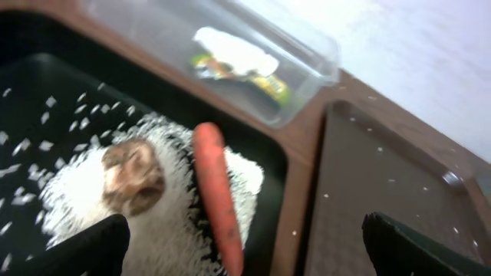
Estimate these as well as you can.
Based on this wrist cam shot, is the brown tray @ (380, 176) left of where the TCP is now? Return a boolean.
False
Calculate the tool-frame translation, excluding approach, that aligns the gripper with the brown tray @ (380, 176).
19.3 cm to the right; 13.5 cm down.
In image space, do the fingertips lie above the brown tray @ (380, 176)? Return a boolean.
False.
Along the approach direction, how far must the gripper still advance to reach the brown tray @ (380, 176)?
Approx. 22.7 cm.
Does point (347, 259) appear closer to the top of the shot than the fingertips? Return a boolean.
False.
